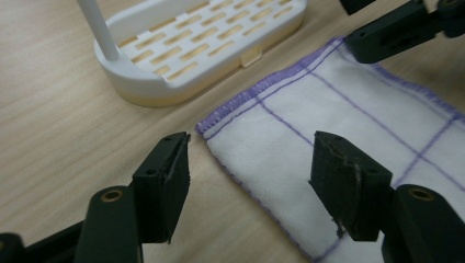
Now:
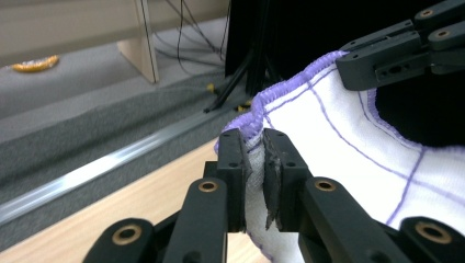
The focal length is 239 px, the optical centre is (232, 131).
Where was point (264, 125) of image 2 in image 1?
moved
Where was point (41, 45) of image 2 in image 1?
out of view
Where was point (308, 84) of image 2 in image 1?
moved
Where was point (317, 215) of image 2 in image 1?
on the gripper
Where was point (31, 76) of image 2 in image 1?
out of view
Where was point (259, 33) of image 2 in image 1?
out of view
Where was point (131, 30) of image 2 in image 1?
out of view
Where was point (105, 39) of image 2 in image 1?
out of view
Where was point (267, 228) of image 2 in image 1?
on the gripper
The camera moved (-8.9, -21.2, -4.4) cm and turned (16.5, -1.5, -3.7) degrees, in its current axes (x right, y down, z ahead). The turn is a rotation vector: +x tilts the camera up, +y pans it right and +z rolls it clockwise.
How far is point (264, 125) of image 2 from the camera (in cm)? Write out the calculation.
In image 1: it moved, so can't triangulate
Depth by eye ≈ 10.7 cm
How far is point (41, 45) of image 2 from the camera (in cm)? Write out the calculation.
In image 1: out of view, so can't triangulate
Depth by eye ≈ 105.4 cm
